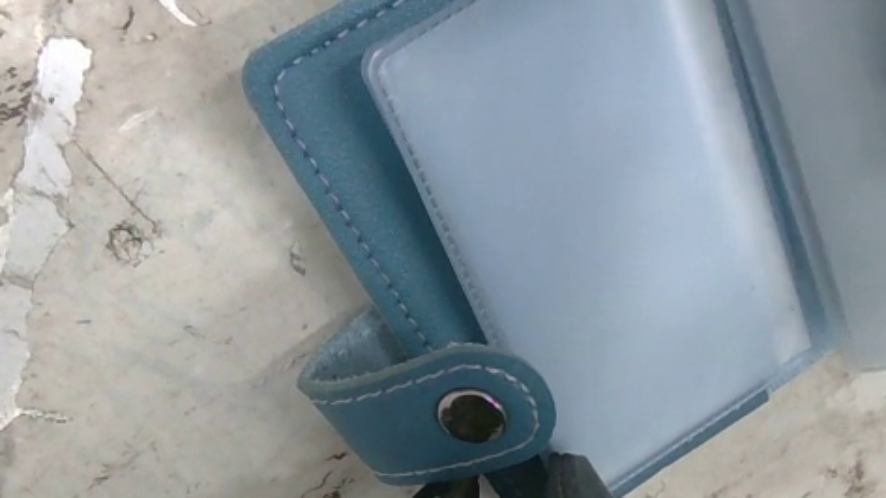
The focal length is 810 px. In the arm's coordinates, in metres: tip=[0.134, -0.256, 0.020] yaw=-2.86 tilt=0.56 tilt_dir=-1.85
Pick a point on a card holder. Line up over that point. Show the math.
Card holder: pixel (669, 167)
Where the gripper would land: (513, 470)
Offset right in the picture ≈ 0.028 m
Offset up in the picture ≈ 0.053 m
Picture right, in the arm's axes = (cos(yaw), sin(yaw)) = (cos(-2.86), sin(-2.86)) = (-0.961, -0.278)
Picture up, in the arm's axes = (-sin(yaw), cos(yaw)) = (0.278, -0.961)
Move = offset right × picture right + offset up × picture up = 0.028 × (-0.961, -0.278) + 0.053 × (0.278, -0.961) = (-0.012, -0.059) m
New position = tip + move = (0.134, -0.256) + (-0.012, -0.059) = (0.122, -0.315) m
Distance to move = √((-0.012)² + (-0.059)²) = 0.060 m
Lined up before the move (within 0.02 m)? 0.060 ≥ 0.02, so no
